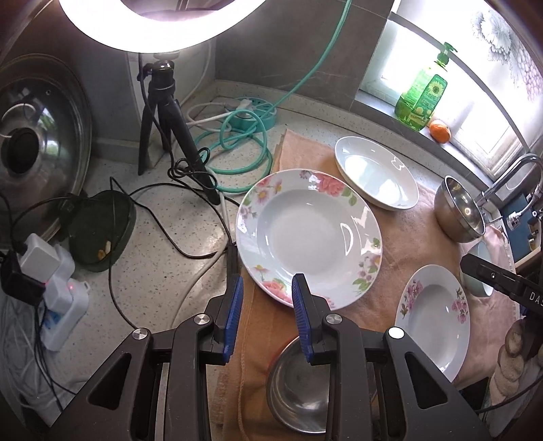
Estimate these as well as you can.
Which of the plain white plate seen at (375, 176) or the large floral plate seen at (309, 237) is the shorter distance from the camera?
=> the large floral plate
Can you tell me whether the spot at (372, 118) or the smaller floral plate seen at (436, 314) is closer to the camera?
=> the smaller floral plate seen at (436, 314)
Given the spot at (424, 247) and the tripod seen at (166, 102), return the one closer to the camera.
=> the tripod seen at (166, 102)
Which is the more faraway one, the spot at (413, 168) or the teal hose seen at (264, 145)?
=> the spot at (413, 168)
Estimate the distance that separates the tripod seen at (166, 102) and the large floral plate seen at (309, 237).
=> roughly 23.6 cm
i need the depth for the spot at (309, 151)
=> roughly 34.6 cm
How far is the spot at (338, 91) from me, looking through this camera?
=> roughly 40.9 cm
